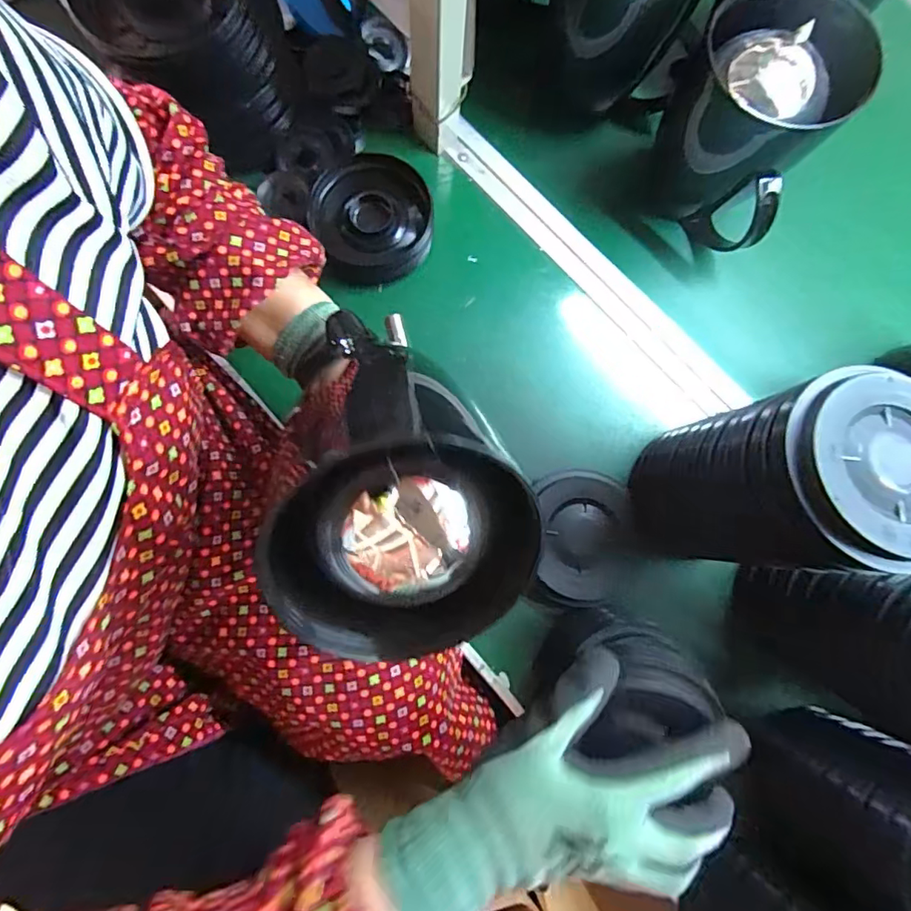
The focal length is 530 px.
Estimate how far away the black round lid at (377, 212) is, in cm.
53.6
